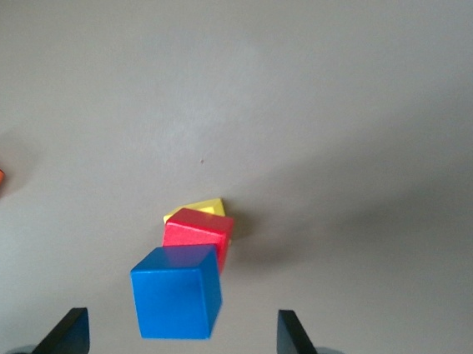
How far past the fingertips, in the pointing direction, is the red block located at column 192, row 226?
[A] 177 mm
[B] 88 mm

[B]

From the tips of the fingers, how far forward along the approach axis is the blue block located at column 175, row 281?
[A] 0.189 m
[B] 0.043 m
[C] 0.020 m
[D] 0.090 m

[B]

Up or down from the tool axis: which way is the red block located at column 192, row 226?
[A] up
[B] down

[A]

